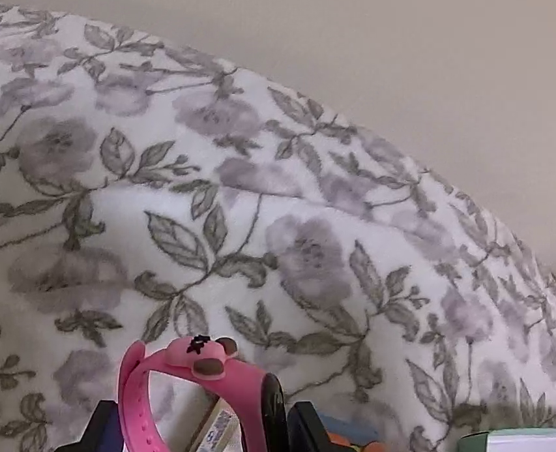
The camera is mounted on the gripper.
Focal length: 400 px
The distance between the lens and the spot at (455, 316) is 313mm.
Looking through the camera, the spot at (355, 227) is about 314mm away.
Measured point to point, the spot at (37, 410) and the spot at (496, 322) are 376mm apart.
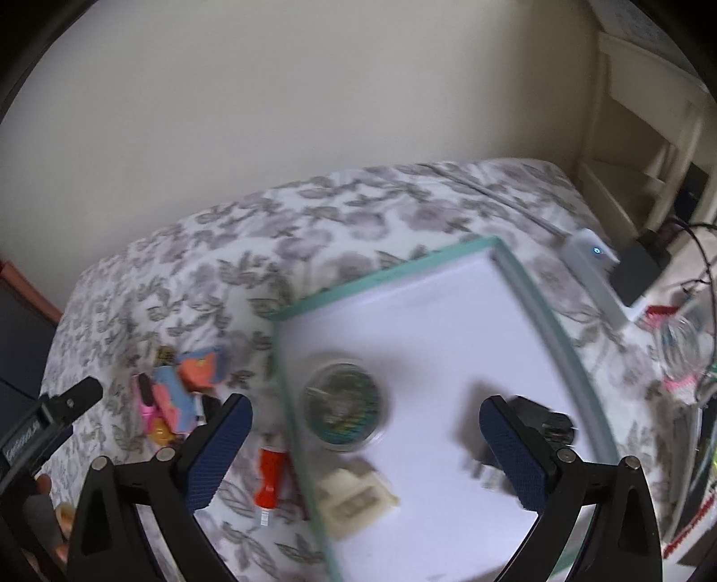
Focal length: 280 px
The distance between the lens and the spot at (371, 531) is 162mm.
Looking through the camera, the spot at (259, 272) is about 311mm away.
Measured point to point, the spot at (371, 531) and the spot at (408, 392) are 117mm apart.
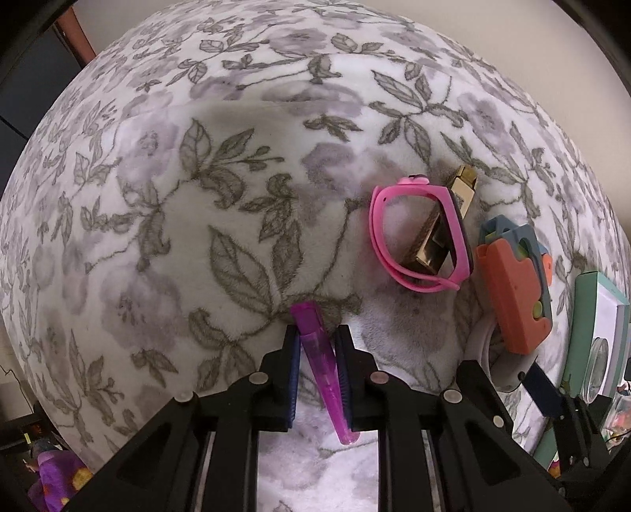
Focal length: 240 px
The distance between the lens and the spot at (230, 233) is 131mm.
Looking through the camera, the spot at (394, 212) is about 136mm away.
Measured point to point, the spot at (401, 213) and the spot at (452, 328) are 77mm apart.
